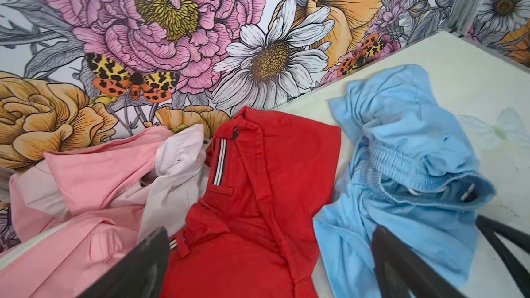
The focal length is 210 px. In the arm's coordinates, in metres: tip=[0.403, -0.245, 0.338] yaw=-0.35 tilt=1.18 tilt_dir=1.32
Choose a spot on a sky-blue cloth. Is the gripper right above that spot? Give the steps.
Sky-blue cloth: pixel (414, 149)
Where the gripper would land: (314, 287)
Offset right in the image ≈ 0.191 m
Offset up in the image ≈ 0.162 m
Image right, in the arm's axes = (cos(yaw), sin(yaw)) = (cos(-0.35), sin(-0.35)) = (0.939, -0.343)
Image up, in the arm's axes = (-sin(yaw), cos(yaw)) = (0.343, 0.939)
Move = offset right × image right + offset up × image up = 0.191 × (0.939, -0.343) + 0.162 × (0.343, 0.939) = (0.235, 0.087) m
Goal = tip + move = (0.403, -0.245) + (0.235, 0.087) = (0.638, -0.158) m
Length of the move = √(0.235² + 0.087²) = 0.251 m
Lined up (within 0.02 m)? 0.251 ≥ 0.02, so no
